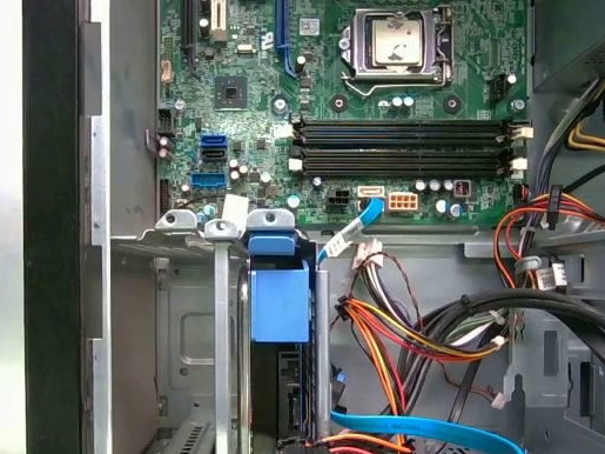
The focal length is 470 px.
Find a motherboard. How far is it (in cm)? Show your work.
Location: (313, 107)
Edges: (159, 111), (526, 111)
Apparent size = 526 - 159 = 367 px
Actual size ~ 24.6 cm
Depth = focal length * actual size / apparent size = 470 * 24.6 / 367 = 31.5 cm
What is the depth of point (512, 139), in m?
0.297
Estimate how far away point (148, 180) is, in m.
0.299
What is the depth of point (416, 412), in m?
0.324
